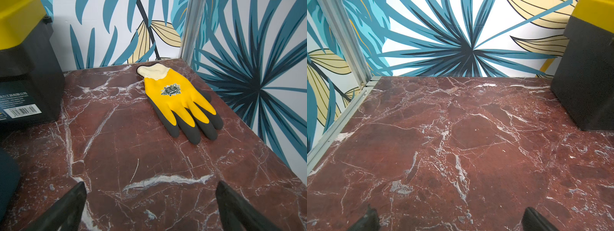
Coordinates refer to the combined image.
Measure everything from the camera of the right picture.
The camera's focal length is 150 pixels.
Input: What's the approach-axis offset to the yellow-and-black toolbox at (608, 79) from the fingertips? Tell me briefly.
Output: The yellow-and-black toolbox at (608, 79) is 14.9 cm ahead.
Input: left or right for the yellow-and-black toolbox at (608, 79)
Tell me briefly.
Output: Going by the photo, right.
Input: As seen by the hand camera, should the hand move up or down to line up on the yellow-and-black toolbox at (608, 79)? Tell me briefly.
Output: Go up.
